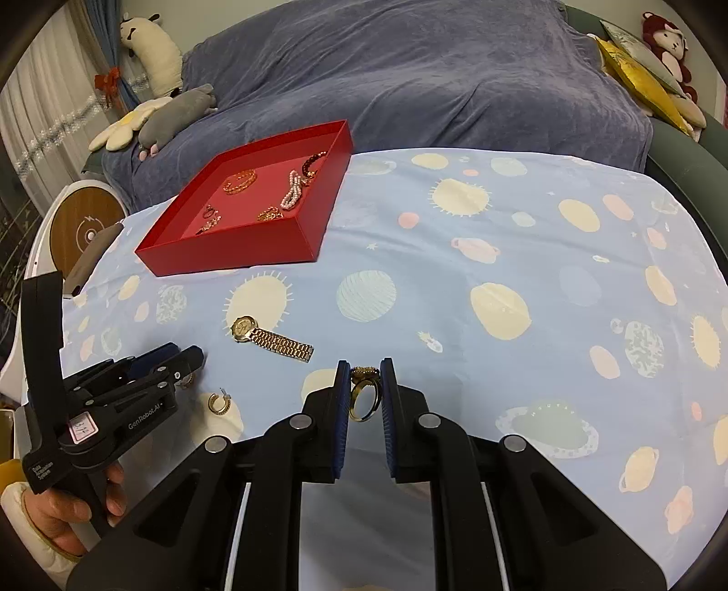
The spot at pixel (243, 276) or the spot at pixel (390, 88), farther from camera? Reply in plain English. -> The spot at pixel (390, 88), I'd say.
The spot at pixel (404, 370) or the spot at pixel (393, 391), farther from camera? Reply in plain English. -> The spot at pixel (404, 370), I'd say.
The spot at pixel (365, 467) or the spot at pixel (387, 175), farther from camera? Reply in plain English. -> The spot at pixel (387, 175), I'd say.
Please report the distance between the lens and the spot at pixel (146, 239). Round it. Reply in plain English. -> About 27 cm.
How far does the spot at pixel (404, 370) sit from the spot at pixel (365, 467)? Round it. Reply in plain English. -> My estimate is 7 cm.
